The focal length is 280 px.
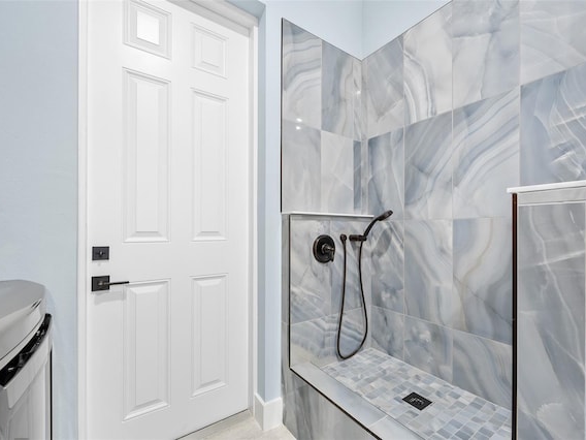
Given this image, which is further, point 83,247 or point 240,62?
point 240,62

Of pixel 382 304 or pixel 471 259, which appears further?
pixel 382 304

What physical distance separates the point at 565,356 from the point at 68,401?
66.0 inches

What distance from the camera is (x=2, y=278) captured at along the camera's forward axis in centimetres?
103

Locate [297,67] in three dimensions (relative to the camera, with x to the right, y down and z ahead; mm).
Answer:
(33, -921, 1705)

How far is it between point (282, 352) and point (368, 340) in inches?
26.9

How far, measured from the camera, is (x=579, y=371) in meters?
0.64

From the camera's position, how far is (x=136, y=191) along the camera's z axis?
1359mm

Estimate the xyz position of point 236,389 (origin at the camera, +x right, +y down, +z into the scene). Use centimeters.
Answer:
(-31, 96, 161)

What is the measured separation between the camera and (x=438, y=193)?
1.56m

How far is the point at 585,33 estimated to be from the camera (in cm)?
110

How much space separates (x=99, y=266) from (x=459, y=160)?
1832 mm

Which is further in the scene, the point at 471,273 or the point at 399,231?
the point at 399,231

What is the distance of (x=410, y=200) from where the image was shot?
67.4 inches

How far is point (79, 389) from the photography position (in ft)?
3.91

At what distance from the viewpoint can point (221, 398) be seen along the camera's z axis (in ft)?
5.10

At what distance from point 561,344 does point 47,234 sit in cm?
167

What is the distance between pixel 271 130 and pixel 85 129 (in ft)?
2.80

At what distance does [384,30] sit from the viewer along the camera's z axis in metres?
1.88

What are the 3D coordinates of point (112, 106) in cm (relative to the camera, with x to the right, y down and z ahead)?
(-81, -51, 130)

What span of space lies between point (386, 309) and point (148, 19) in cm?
209

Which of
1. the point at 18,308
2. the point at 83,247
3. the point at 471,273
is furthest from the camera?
the point at 471,273

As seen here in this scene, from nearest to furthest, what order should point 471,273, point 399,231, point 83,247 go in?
point 83,247 → point 471,273 → point 399,231
